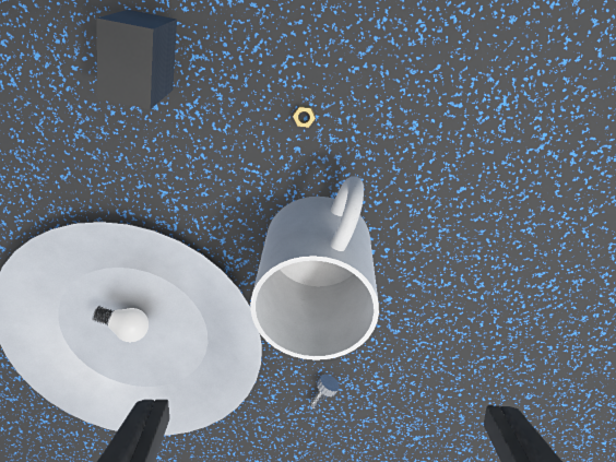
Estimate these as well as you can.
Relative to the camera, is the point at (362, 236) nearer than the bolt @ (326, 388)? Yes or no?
yes
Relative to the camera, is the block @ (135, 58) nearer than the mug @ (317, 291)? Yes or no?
yes
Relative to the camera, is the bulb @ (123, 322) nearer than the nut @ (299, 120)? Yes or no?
no
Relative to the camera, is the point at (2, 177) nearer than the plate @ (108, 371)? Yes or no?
yes
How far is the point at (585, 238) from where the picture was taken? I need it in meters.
0.385 meters
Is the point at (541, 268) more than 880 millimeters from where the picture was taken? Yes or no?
no
